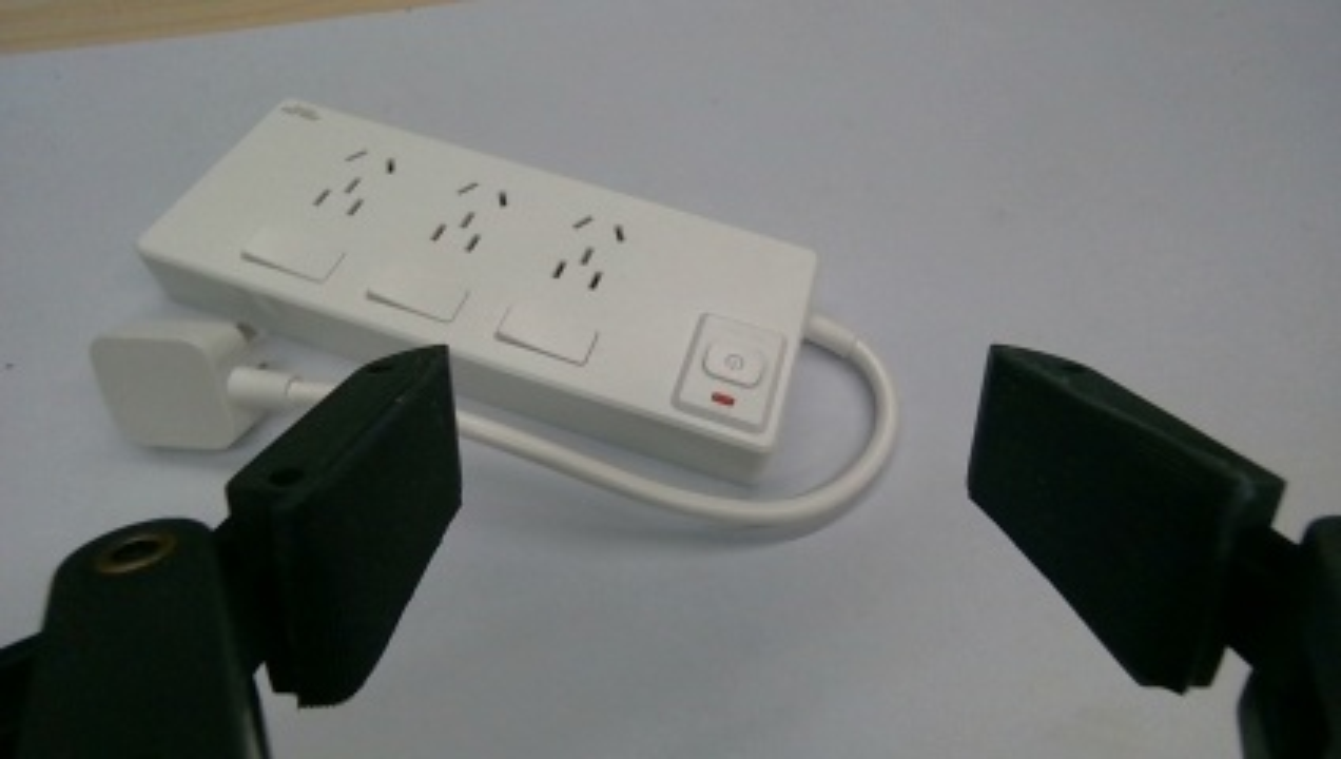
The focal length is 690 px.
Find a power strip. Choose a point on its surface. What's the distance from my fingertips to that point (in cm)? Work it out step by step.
Where the fingertips would meet: at (732, 392), depth ≈ 11.2 cm
Power strip: at (365, 238), depth ≈ 23.0 cm
Ahead = object depth − fingertip depth = 23.0 − 11.2 = 11.8 cm
Right of the fingertips ≈ -11.3 cm
Down from the fingertips ≈ -5.0 cm
Distance = √(ahead² + right² + down²) = √(11.8² + (-11.3)² + (-5.0)²) = 17.1 cm
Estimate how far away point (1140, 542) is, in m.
0.08
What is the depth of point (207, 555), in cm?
6.5
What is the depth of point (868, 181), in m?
0.31
